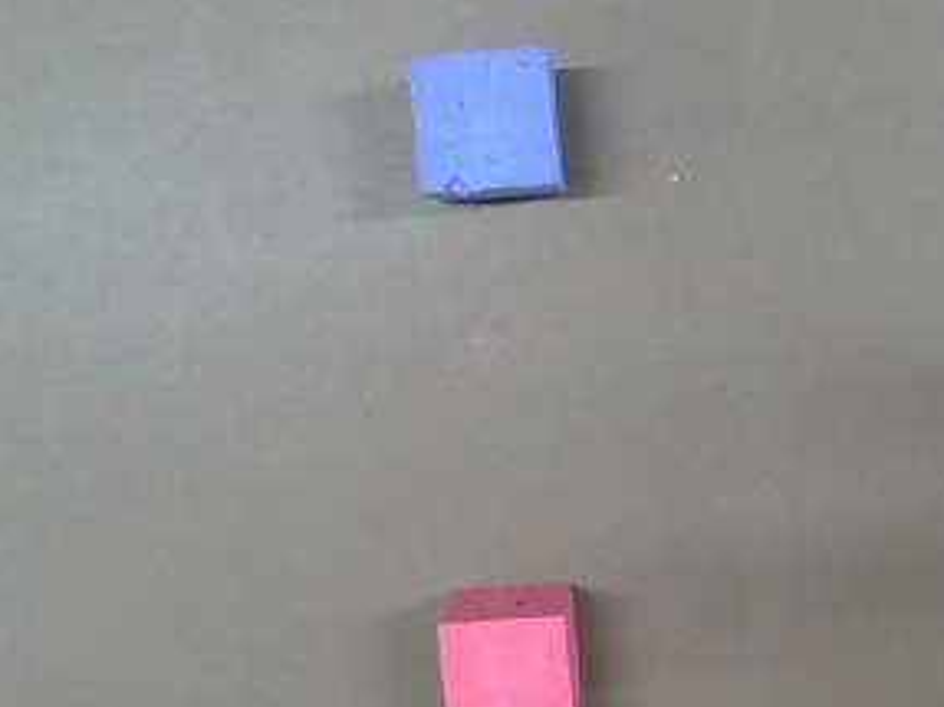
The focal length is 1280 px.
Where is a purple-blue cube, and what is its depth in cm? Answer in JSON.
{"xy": [485, 100], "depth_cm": 55.0}
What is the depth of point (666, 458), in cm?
63.4
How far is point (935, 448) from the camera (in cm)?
63.4
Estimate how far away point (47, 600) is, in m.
0.644
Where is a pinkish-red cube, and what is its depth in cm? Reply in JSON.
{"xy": [508, 636], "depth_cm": 58.8}
